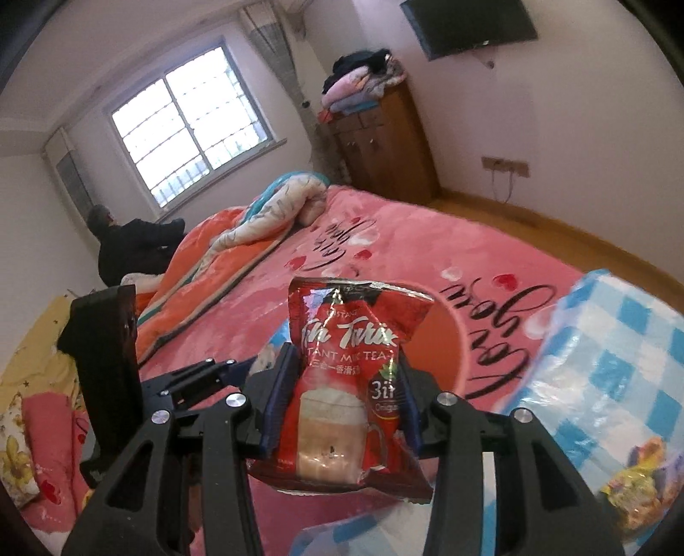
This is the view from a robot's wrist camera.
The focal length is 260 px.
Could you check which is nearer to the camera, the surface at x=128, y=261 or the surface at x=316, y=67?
The surface at x=128, y=261.
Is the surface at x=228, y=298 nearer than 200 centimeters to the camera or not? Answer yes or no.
Yes.
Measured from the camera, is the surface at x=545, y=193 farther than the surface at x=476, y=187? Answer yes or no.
No.
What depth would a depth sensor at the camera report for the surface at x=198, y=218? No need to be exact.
227 centimeters.
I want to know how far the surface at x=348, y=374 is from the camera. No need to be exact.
10 centimeters.
